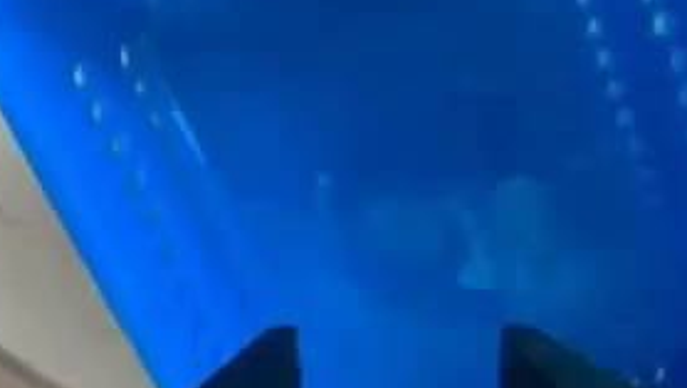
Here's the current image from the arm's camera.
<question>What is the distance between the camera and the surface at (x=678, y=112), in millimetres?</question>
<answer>~167 millimetres</answer>
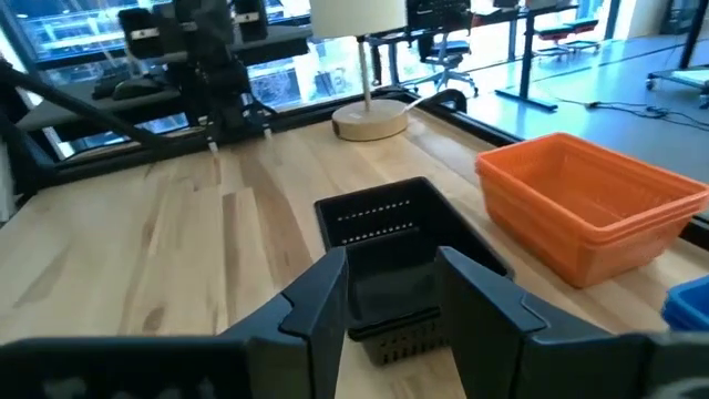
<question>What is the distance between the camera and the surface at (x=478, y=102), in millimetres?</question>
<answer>~3600 millimetres</answer>
